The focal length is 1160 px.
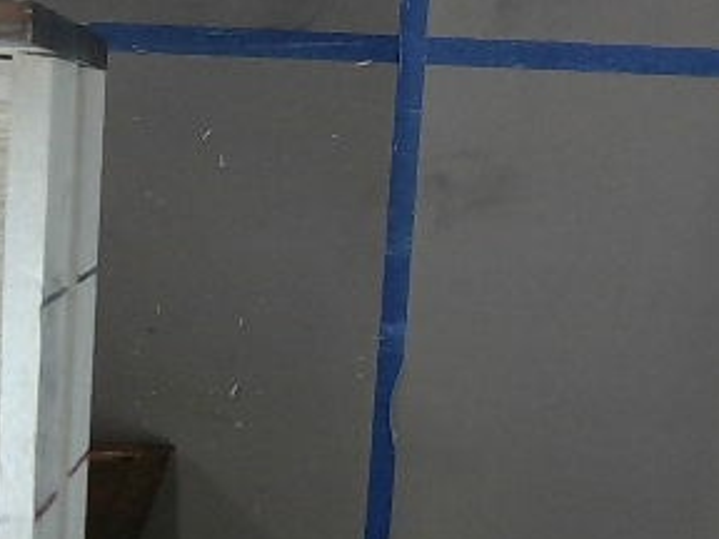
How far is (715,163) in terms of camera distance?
428mm

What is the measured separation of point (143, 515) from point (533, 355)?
0.158 metres

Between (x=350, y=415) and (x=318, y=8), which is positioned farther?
(x=350, y=415)

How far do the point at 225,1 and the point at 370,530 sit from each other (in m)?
0.208

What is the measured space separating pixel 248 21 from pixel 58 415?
0.183 meters

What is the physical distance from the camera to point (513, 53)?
418mm

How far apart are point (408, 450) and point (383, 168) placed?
10.9 cm

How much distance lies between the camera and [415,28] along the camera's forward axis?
0.416m

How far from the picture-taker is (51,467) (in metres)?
0.282

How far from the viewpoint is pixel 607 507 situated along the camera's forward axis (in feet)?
1.486

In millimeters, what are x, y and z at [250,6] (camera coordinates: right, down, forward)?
(-39, -93, 413)

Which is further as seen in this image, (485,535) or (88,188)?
(485,535)

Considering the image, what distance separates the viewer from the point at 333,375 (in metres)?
0.440

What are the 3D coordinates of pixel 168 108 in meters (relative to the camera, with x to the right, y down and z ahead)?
(-0.069, -0.058, 0.419)

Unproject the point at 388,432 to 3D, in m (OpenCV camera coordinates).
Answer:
(0.011, 0.063, 0.445)

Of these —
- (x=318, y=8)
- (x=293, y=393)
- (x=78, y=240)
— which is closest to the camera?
(x=78, y=240)

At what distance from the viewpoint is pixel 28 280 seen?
26.1 centimetres

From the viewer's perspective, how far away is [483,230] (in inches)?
16.95

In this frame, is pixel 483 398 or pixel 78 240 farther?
pixel 483 398

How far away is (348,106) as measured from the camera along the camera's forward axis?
420mm

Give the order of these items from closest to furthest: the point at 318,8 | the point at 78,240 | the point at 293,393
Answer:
the point at 78,240 < the point at 318,8 < the point at 293,393

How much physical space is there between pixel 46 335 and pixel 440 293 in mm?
196

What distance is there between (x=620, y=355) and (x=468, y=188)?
0.087 m
